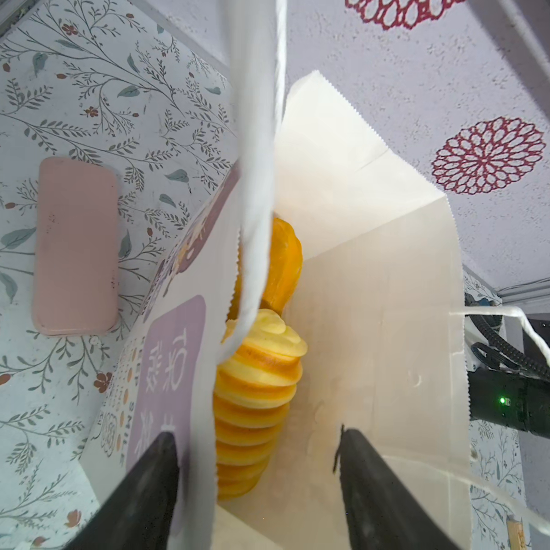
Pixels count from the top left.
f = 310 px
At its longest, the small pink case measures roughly 0.16 m.
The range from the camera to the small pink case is 0.30 m.
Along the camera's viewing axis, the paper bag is 0.23 m out.
